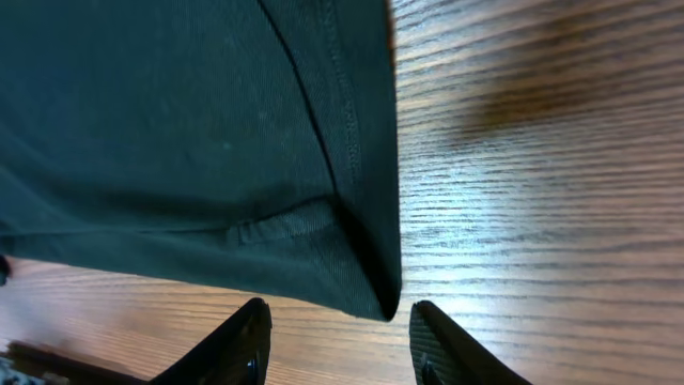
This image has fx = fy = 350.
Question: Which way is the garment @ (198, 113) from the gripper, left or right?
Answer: left

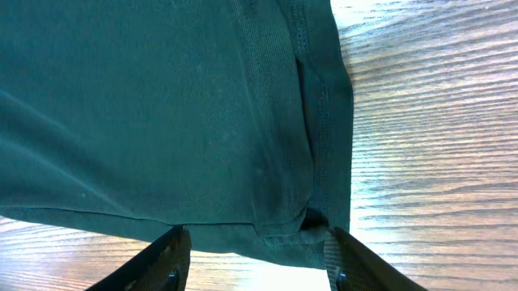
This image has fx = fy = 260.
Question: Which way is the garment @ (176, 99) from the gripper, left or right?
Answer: left

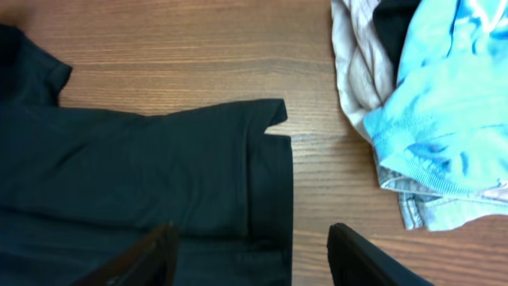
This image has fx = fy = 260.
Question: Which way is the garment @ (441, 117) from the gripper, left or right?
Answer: right

